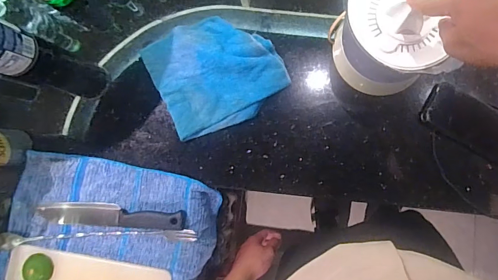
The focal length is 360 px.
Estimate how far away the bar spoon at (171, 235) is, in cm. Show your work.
Edges: (0, 242), (197, 234)
Physical span parallel to the image plane: about 31.5 cm
Span in pixels = sqrt((197 - 0)^2 + (242 - 234)^2) = 197 px
Depth = focal length * physical span / span in pixels = 360 * 31.5 / 197 = 57.6 cm
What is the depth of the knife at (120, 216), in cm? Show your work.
Edges: (37, 211), (185, 220)
Physical span parallel to the image plane: about 23.2 cm
Span in pixels = sqrt((185 - 37)^2 + (220 - 211)^2) = 148 px
Depth = focal length * physical span / span in pixels = 360 * 23.2 / 148 = 56.4 cm
